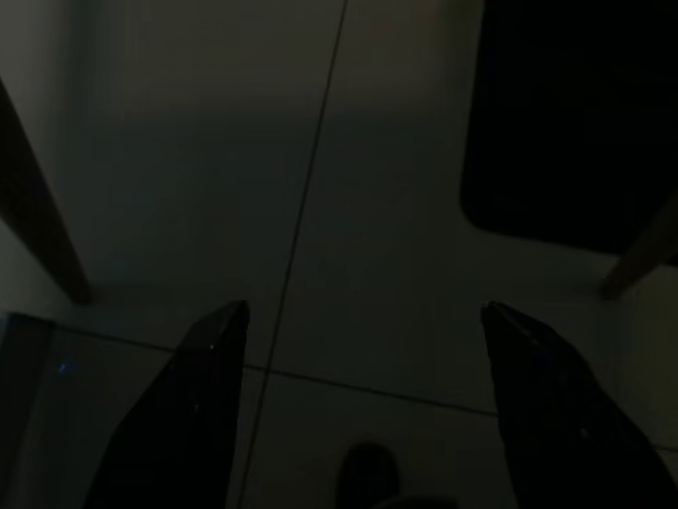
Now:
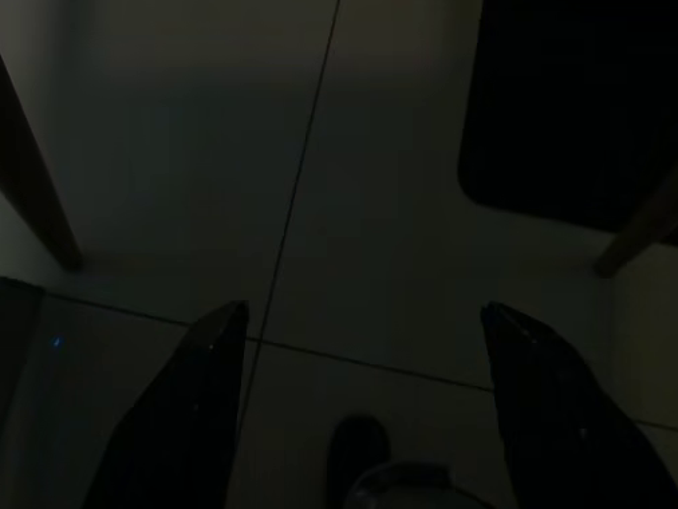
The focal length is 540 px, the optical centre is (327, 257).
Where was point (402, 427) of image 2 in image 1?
[411, 455]
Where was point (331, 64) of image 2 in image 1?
[333, 95]
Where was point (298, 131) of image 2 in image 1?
[301, 162]
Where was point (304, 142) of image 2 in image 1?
[308, 172]
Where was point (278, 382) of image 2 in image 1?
[286, 411]
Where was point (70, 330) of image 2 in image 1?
[80, 362]
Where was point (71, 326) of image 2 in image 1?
[81, 358]
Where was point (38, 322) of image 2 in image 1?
[48, 355]
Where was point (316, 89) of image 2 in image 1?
[319, 119]
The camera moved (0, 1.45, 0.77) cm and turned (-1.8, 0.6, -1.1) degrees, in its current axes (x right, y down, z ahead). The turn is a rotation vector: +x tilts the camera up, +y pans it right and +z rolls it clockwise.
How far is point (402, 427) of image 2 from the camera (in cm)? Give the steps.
In image 1: (411, 455)
Lens distortion: small
Corrected for the turn = (411, 455) rotated by (1.8, -0.6, 1.1) degrees = (401, 437)
Parallax in y = 437 - 427 = 10 px
Pixels from centre = 437 - 257 = 180 px
Depth = (focal length × move down - pixels from centre × move ahead) / parallax = (540 × 1.45 - 180 × 0.77) / 10 = (783 - 138.6) / 10 = 644.4 / 10 = 64.4 cm
